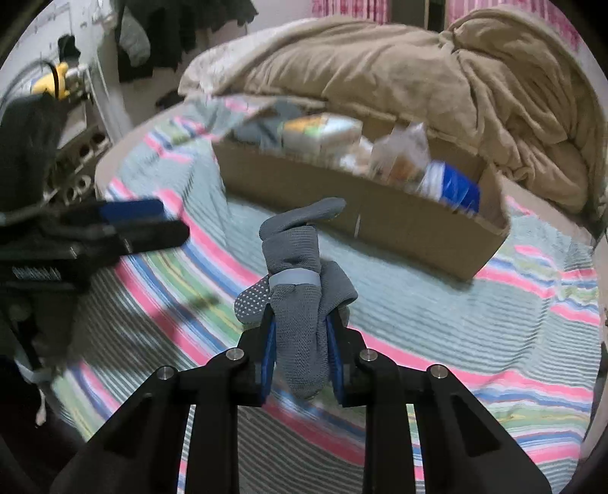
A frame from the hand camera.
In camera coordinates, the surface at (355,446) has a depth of 11.2 cm.
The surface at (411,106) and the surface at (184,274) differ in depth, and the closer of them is the surface at (184,274).
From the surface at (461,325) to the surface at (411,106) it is 41.0 cm.
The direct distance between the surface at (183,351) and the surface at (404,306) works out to 17.3 cm.
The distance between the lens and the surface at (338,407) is 13.7 cm.
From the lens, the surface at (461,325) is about 14.4 cm away.
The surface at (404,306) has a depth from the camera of 16.1 cm.
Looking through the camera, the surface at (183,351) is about 15.3 cm away.
